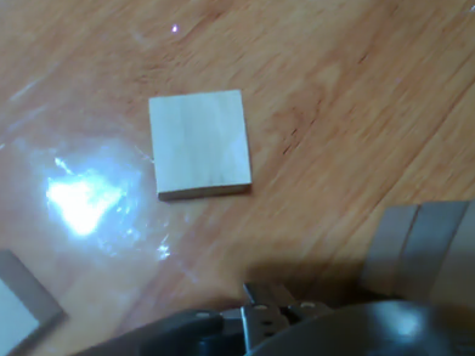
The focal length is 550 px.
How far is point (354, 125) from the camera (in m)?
0.33
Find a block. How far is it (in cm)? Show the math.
Location: (198, 125)
Opposite edges: (154, 149), (246, 140)
Apparent size = √((246 - 154)² + (149 - 140)²) = 92 px
Real size ≈ 4.8 cm
Distance = focal length × real size / apparent size = 550 × 4.8 / 92 = 28.7 cm
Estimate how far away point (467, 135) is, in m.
0.33
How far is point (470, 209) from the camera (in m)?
0.23
